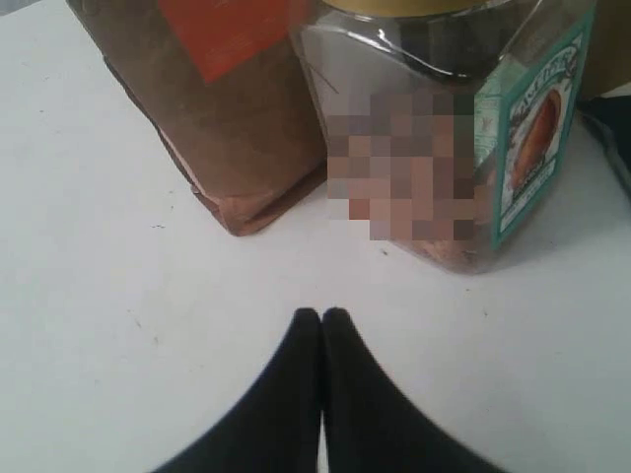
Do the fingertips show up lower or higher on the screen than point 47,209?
Lower.
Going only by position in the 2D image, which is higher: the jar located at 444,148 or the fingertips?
The jar located at 444,148.
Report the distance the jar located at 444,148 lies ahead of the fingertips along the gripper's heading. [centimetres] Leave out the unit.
7.4
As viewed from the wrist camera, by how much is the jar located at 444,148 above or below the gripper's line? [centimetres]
up: 3.2
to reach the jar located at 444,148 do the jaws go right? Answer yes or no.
Yes.
